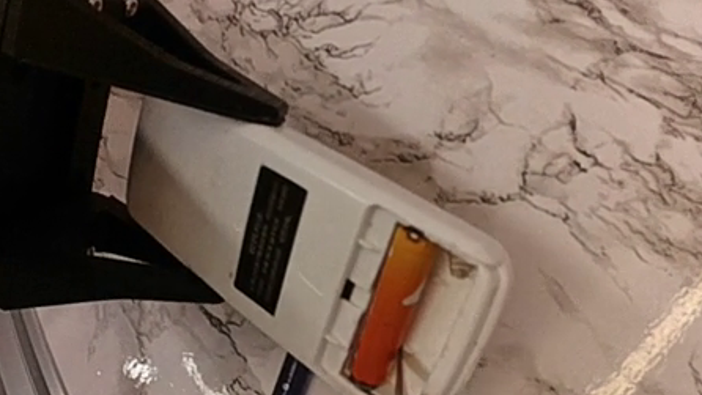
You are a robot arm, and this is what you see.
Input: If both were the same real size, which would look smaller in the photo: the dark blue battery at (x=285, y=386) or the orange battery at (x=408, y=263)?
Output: the dark blue battery
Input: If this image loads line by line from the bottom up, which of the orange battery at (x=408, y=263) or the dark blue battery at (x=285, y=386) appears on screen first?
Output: the dark blue battery
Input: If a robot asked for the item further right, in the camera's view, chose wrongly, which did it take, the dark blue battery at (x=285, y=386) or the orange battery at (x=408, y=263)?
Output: the dark blue battery
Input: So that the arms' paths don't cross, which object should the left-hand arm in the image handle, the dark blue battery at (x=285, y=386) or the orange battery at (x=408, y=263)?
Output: the dark blue battery
